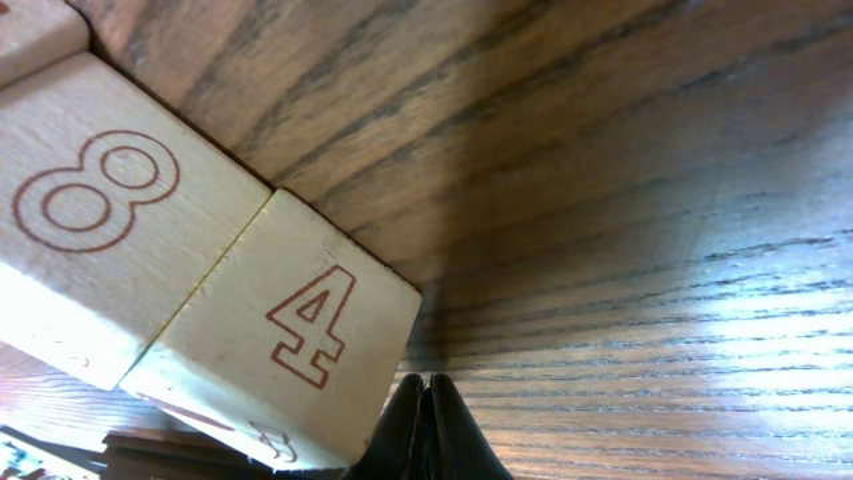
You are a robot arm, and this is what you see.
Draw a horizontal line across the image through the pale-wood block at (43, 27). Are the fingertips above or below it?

below

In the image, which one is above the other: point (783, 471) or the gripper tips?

the gripper tips

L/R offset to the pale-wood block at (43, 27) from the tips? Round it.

left 0.05m

